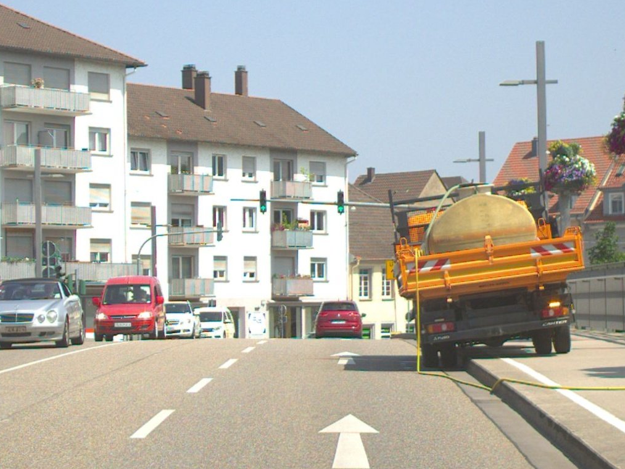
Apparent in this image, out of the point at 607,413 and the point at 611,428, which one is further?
the point at 607,413

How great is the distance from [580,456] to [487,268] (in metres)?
12.0

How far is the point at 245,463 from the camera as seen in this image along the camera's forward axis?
15.1 metres

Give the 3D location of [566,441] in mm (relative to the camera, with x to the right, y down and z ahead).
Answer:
(2049, 1656, 17124)

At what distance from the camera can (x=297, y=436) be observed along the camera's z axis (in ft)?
57.6

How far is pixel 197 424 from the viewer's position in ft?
61.4

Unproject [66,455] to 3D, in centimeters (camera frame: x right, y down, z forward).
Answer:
(-182, 162, 1560)

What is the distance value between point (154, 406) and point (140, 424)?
227 centimetres

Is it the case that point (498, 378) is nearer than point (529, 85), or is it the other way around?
point (498, 378)

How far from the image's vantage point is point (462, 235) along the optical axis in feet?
93.1

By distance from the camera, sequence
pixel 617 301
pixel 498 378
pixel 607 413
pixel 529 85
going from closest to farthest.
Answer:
1. pixel 607 413
2. pixel 498 378
3. pixel 617 301
4. pixel 529 85

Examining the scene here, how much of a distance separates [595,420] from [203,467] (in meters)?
3.87

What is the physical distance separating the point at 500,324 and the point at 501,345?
97 cm

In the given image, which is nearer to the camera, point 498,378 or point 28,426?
point 28,426

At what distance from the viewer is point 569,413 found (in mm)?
18296

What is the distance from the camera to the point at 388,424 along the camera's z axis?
18875mm

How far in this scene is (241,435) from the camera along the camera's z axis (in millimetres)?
17569

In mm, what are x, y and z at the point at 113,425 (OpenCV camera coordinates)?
(-1758, 1671, 18588)

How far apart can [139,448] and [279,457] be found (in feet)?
4.09

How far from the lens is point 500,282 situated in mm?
27798

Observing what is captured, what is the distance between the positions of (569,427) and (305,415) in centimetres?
351

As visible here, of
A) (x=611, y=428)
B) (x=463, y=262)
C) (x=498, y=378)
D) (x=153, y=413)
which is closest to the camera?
(x=611, y=428)

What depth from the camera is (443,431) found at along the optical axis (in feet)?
59.6
